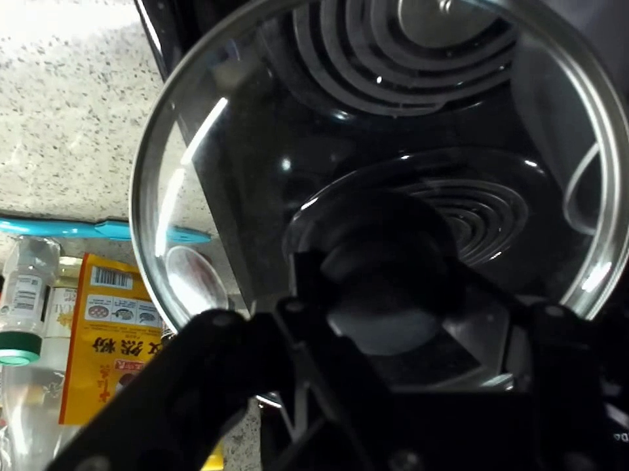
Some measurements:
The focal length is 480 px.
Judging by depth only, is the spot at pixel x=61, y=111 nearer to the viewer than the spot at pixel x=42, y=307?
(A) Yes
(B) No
(A) Yes
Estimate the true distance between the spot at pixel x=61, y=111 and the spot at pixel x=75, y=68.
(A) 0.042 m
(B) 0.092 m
(A) 0.042 m
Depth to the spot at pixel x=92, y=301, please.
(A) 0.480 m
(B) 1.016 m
(A) 0.480 m
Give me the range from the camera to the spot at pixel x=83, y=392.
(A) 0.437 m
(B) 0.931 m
(A) 0.437 m
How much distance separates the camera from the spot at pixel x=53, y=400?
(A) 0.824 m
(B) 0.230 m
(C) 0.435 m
(C) 0.435 m
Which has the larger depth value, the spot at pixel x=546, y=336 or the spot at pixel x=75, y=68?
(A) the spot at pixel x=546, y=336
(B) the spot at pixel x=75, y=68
(B) the spot at pixel x=75, y=68
